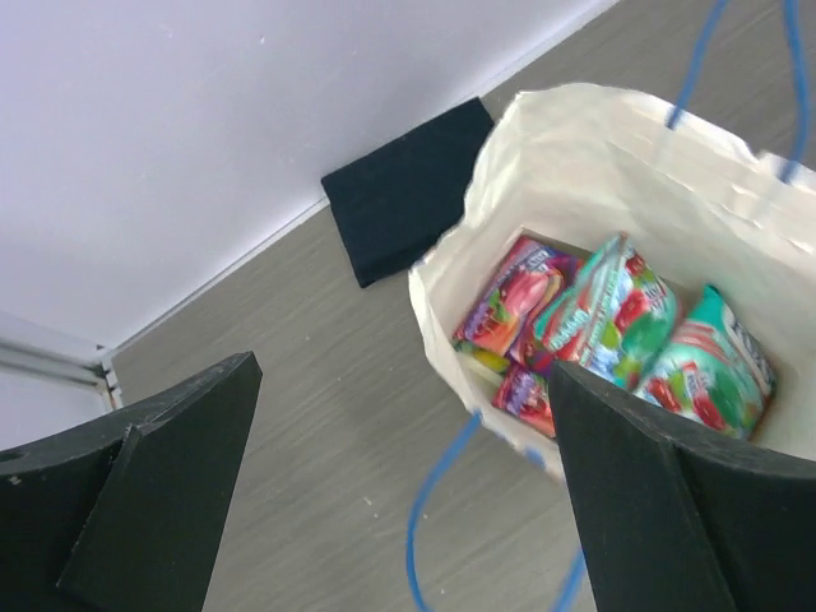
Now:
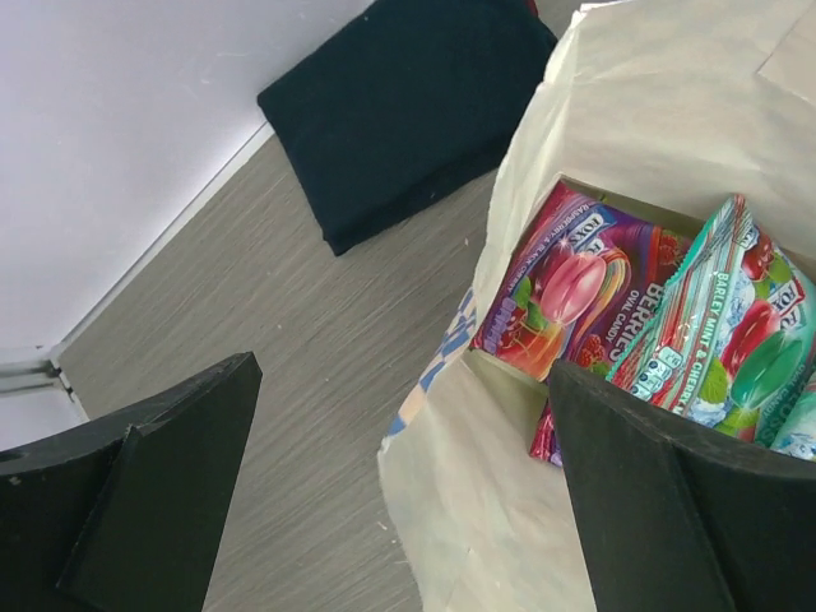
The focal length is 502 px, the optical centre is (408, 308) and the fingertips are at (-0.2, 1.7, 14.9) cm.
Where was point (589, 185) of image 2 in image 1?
[540, 235]
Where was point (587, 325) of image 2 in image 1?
[535, 314]
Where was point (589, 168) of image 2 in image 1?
[539, 219]
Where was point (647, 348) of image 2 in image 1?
[566, 310]
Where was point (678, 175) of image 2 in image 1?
[589, 218]
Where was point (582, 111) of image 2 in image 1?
[528, 167]
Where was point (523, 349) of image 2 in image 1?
[491, 334]
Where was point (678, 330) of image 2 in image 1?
[586, 300]
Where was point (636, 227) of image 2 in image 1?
[568, 258]
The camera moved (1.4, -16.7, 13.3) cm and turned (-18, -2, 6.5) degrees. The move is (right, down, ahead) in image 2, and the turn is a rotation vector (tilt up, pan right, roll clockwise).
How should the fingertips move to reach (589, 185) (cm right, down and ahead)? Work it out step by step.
Same point in image 1: (540, 235)
Lens distortion: small
Corrected for the turn = (540, 235) rotated by (18, 2, -6.5) degrees = (555, 41)
Disparity in y = 41 − 185 = -144 px
Pixels from centre = 41 − 308 = -267 px
Depth = (focal length × move down − pixels from centre × move ahead) / disparity = (502 × (-16.7) − (-267) × 13.3) / (-144) = (-8383.4 − (-3551.1)) / (-144) = -4832.3 / (-144) = 33.6 cm
Right of the camera ≈ 12.2 cm
Down from the camera ≈ -8.3 cm
Offset = (right, down, depth) − fingertips = (12.2, -8.3, 33.6) − (-0.2, 1.7, 14.9) = (12.4, -10.0, 18.7) cm
If I closed now, would that point be between the fingertips? no
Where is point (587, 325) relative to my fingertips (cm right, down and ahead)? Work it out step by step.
Same point in image 1: (535, 314)
Lens distortion: small
Corrected for the turn = (535, 314) rotated by (18, 2, -6.5) degrees = (552, 134)
Disparity in y = 134 − 325 = -191 px
Pixels from centre = 134 − 308 = -174 px
Depth = (focal length × move down − pixels from centre × move ahead) / disparity = (502 × (-16.7) − (-174) × 13.3) / (-191) = (-8383.4 − (-2314.2)) / (-191) = -6069.2 / (-191) = 31.8 cm
Right of the camera = (x − centre x) × depth / focal length = (587 − 408) × 31.8 / 502 = 11.3 cm
Down from the camera = (y − centre y) × depth / focal length = (325 − 308) × 31.8 / 502 = 1.1 cm
Offset = (right, down, depth) − fingertips = (11.3, 1.1, 31.8) − (-0.2, 1.7, 14.9) = (11.5, -0.6, 16.9) cm
If I closed now, would that point be between the fingertips? no
